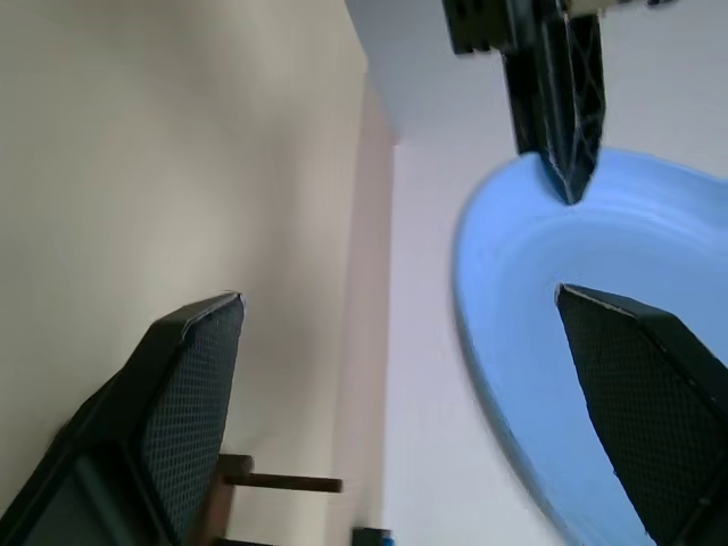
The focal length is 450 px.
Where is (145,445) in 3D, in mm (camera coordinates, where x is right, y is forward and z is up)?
(-27, 58, -22)

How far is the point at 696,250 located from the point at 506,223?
0.080 metres

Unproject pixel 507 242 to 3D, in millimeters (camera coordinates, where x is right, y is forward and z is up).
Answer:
(62, 184, 12)

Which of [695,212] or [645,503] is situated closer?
[645,503]

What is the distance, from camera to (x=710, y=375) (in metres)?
0.062

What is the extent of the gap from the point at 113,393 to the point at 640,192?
245mm

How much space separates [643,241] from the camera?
0.179 m

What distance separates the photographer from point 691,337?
7.0cm

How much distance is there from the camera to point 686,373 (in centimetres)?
6.3

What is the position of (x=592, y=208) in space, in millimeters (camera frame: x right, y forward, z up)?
(114, 215, 31)

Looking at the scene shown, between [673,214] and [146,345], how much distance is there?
24.7cm

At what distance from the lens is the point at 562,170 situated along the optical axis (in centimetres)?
19.6

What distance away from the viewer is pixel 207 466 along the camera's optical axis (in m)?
0.078

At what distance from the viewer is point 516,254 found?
185 mm

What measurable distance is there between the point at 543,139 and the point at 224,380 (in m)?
0.163

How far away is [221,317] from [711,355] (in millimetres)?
82

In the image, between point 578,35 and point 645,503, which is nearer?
point 645,503

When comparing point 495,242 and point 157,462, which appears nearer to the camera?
point 157,462

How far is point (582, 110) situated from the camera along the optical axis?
182 millimetres

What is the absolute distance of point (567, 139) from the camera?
186 millimetres

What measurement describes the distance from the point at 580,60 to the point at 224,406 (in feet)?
0.578
